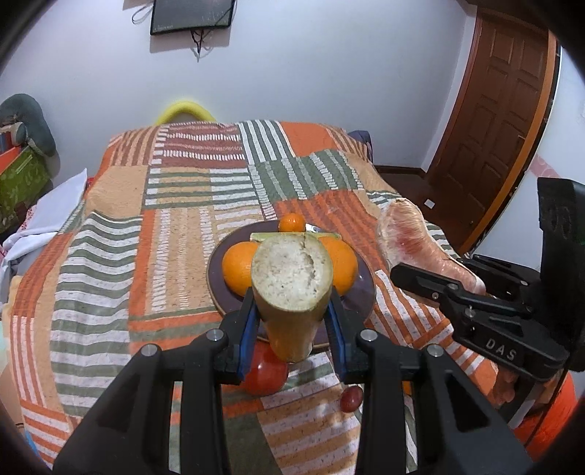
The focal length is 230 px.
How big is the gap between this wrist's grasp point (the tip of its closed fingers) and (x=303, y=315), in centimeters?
5.1

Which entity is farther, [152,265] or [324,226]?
[324,226]

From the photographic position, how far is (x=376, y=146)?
1.609 meters

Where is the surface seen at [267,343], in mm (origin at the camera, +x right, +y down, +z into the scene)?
(-22, 92, 176)

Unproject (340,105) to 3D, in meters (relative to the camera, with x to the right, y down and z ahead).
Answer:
(0.307, -0.844, 1.261)

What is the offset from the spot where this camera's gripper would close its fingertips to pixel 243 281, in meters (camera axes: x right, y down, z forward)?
(-0.046, 0.008, 0.071)

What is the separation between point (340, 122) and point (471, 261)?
57.46 inches

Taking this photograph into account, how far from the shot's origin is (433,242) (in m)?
0.141

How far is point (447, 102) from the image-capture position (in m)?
1.413

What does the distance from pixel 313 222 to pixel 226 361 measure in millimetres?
299

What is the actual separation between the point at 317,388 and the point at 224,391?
0.085 m

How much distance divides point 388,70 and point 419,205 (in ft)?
3.442

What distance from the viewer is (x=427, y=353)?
0.060 meters

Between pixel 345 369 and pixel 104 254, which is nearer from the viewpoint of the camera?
pixel 345 369

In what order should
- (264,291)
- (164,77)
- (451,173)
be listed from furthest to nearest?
1. (451,173)
2. (164,77)
3. (264,291)

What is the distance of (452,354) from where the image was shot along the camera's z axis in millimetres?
204

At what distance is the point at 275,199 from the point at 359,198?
16.0 cm

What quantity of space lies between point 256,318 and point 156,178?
36.3cm

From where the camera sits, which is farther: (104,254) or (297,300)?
(104,254)

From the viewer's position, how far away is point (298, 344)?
10.9 centimetres

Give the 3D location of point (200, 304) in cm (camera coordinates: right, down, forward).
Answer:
(-9.7, 7.2, 21.3)

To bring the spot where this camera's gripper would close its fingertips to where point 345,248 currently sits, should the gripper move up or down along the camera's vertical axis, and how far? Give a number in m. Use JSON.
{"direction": "up", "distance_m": 0.021}

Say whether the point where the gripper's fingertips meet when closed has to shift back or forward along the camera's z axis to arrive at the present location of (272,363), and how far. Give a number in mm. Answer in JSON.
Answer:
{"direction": "forward", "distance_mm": 26}

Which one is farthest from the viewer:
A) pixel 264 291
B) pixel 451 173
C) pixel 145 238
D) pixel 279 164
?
pixel 451 173

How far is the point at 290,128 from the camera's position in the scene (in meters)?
0.514

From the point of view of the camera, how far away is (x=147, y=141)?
1.206 feet

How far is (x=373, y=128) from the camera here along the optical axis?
146.9 centimetres
